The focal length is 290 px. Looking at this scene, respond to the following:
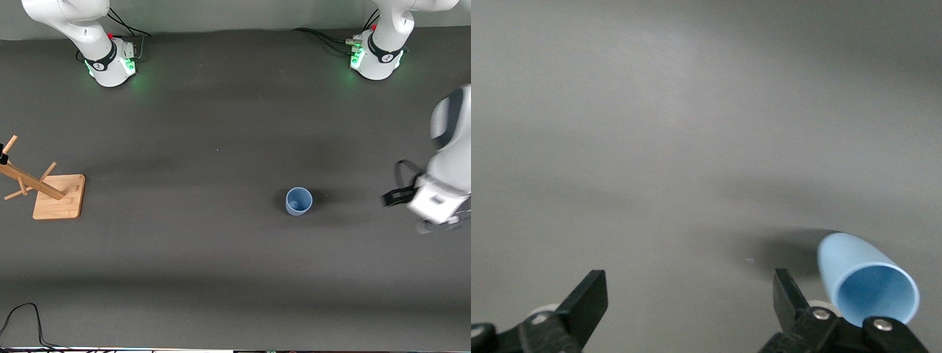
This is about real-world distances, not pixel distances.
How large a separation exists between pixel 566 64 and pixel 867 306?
465 millimetres

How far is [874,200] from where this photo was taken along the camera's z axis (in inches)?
14.12

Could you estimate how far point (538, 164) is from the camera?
401 mm

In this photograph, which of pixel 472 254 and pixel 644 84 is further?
pixel 472 254

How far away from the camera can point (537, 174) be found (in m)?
0.404

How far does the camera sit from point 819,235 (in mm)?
375

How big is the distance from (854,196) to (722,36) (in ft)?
0.844

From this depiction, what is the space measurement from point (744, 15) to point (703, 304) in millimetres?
386

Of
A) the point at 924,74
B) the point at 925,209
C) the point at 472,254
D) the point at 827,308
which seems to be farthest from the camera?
the point at 472,254

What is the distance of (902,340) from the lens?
86mm

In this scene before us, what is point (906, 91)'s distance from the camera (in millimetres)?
331

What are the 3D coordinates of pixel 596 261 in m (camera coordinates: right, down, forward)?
(-0.166, 0.120, 0.419)

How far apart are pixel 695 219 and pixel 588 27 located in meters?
0.283

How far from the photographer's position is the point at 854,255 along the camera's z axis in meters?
0.294

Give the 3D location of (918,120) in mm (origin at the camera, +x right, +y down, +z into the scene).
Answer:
(249, -71, 335)

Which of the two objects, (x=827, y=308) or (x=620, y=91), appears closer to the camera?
(x=827, y=308)

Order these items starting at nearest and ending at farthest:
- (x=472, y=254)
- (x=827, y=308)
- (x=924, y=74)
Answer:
(x=827, y=308)
(x=924, y=74)
(x=472, y=254)

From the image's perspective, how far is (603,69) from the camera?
14.38 inches

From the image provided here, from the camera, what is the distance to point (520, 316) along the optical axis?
17.92 inches

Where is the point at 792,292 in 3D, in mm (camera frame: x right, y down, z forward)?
(34, 46, 116)

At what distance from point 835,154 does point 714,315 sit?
28.1 cm

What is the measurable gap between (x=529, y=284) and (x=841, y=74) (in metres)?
0.535

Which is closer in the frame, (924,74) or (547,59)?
(924,74)
